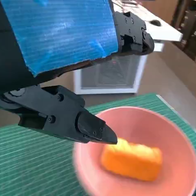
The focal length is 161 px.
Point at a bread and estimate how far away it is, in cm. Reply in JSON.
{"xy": [132, 159], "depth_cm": 26.3}
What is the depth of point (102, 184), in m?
0.22
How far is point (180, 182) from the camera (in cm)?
24.7
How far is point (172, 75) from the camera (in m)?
2.21
